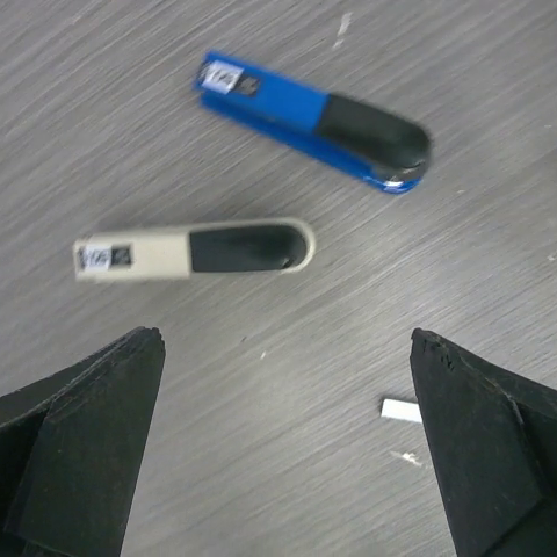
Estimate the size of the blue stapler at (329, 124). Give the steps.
Actual size ≈ 14.5 cm
Endpoints: (202, 64), (426, 170)
Apparent size = √((426 - 202)² + (170 - 64)²) = 248 px
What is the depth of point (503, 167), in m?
0.296
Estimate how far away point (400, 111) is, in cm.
29.5
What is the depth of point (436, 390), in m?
0.122
